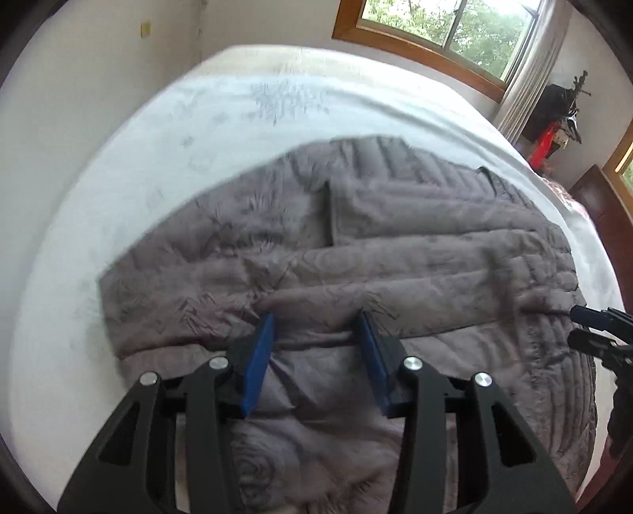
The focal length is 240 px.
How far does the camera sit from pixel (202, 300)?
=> 13.4 centimeters.
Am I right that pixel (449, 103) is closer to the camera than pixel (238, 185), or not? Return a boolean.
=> False
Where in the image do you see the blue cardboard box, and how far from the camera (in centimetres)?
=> I can't tell, because I don't see any blue cardboard box.
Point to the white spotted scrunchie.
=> I don't see any white spotted scrunchie in this image.
